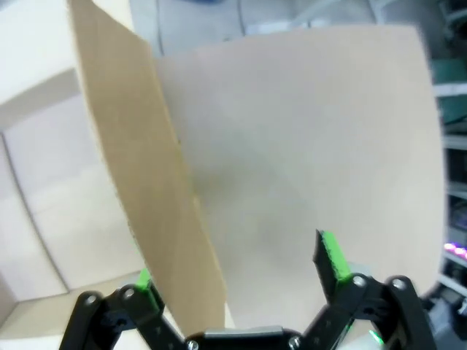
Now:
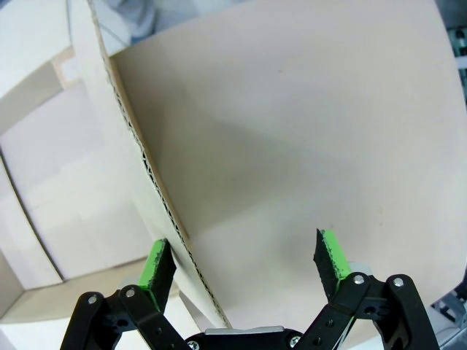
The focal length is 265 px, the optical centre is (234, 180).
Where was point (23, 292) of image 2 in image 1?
[17, 304]
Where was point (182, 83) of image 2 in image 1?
[211, 95]
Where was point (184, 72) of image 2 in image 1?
[214, 85]
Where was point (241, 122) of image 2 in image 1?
[262, 136]
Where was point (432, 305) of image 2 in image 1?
hidden
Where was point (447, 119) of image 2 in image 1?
[425, 139]
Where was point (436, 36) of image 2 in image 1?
[420, 69]
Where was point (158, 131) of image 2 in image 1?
[186, 139]
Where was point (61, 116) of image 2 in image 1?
[83, 116]
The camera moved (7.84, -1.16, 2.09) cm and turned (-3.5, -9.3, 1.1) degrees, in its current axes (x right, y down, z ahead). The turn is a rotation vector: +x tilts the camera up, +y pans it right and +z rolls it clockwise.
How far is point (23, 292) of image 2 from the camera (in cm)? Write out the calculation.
In image 1: (17, 304)
Lens distortion: too large to triangulate
Depth by eye ≈ 33.2 cm
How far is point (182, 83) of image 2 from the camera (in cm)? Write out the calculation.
In image 1: (211, 95)
Lens distortion: too large to triangulate
Depth by eye ≈ 27.8 cm
